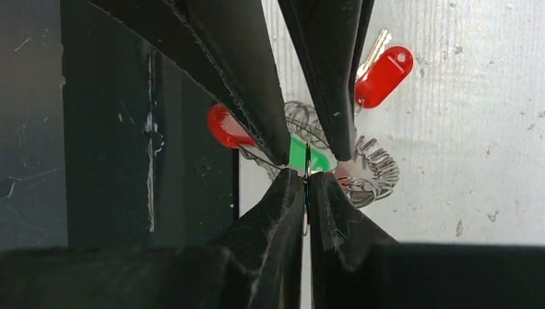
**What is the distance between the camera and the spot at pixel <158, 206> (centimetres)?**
I'd estimate 31.3 centimetres.

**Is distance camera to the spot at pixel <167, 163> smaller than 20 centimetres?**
No

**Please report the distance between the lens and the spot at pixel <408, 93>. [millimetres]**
Depth: 263 millimetres.

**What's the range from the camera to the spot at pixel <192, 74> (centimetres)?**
The depth is 11.3 centimetres.

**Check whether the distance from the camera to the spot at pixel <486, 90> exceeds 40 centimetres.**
No

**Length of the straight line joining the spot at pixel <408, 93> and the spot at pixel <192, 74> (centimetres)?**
About 19.0 centimetres apart.

